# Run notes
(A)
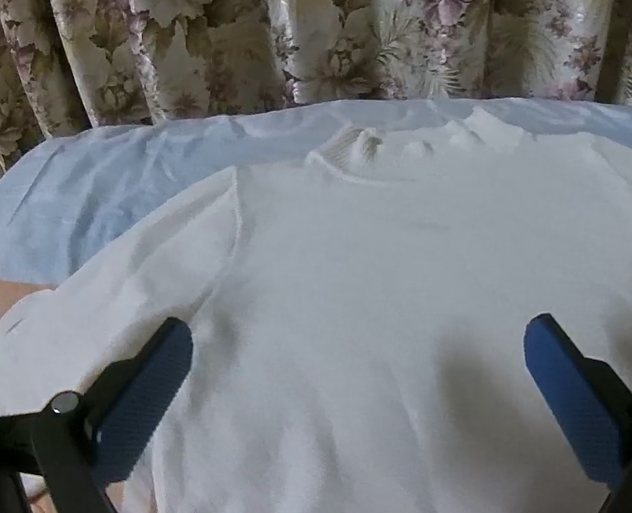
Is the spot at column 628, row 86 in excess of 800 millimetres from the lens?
No.
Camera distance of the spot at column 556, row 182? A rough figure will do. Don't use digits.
Two hundred seventy-two millimetres.
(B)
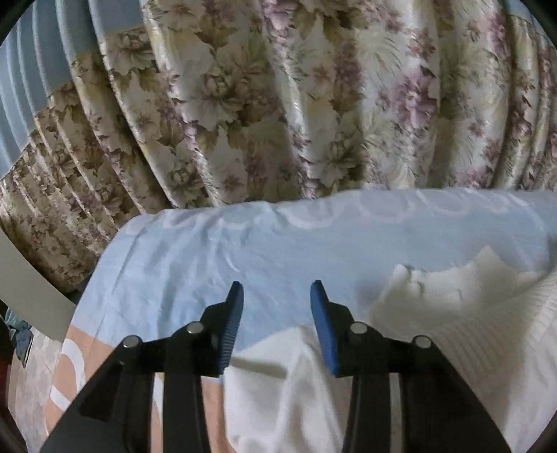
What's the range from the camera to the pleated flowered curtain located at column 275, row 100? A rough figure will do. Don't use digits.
Four hundred twenty-five millimetres.
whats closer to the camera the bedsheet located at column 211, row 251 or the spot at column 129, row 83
The bedsheet located at column 211, row 251.
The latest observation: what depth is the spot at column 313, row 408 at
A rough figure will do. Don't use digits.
One hundred twenty-five millimetres.
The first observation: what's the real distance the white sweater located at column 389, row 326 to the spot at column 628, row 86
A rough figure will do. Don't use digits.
Six hundred one millimetres.
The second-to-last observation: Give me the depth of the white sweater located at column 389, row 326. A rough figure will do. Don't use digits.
Two hundred sixteen millimetres.
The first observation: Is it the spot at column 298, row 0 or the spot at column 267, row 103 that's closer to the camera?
The spot at column 298, row 0.
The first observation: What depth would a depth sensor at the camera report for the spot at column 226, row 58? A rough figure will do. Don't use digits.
Five hundred eighty-two millimetres.
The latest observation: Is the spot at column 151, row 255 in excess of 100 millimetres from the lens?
Yes.
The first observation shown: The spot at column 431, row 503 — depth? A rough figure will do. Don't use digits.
One hundred forty-eight millimetres.
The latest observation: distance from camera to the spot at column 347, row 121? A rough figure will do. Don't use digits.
Four hundred thirty millimetres.
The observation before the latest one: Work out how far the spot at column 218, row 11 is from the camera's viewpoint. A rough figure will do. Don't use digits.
Five hundred twenty-six millimetres.
